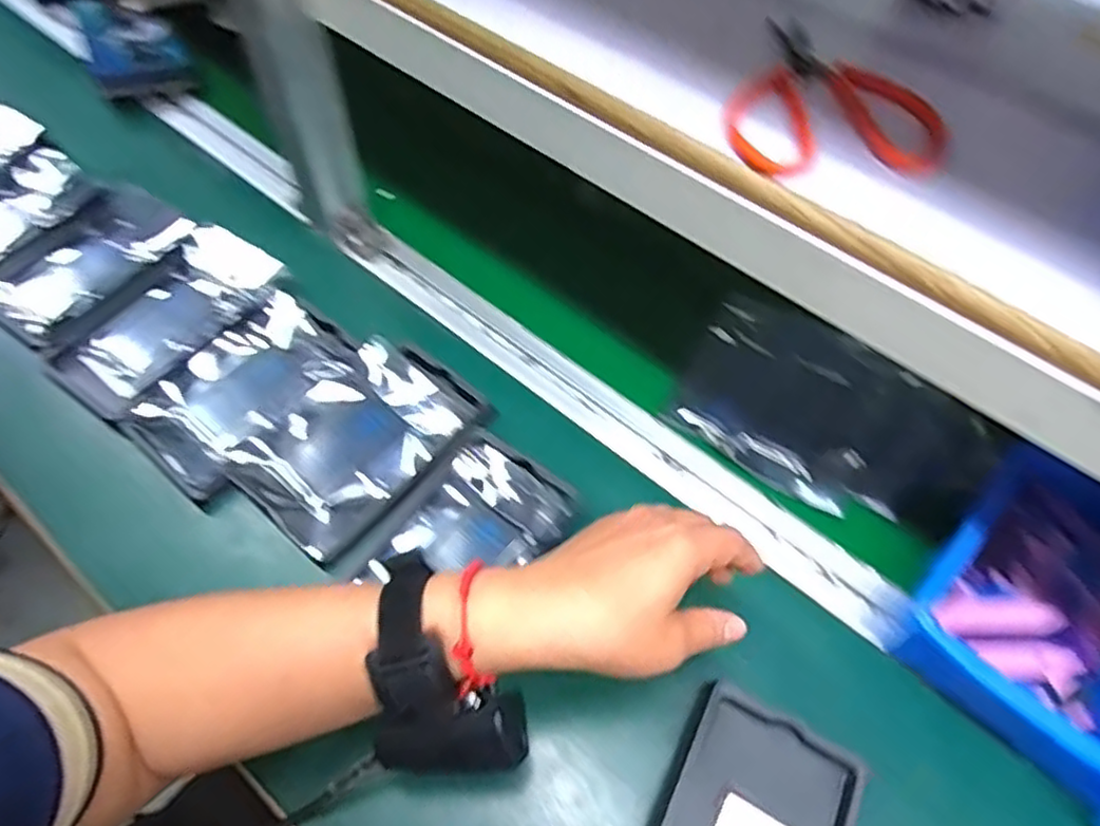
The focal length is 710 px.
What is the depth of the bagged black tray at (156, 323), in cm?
55.1
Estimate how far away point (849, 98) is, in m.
0.348
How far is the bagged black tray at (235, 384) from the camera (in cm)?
51.7
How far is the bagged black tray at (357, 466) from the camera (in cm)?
49.4
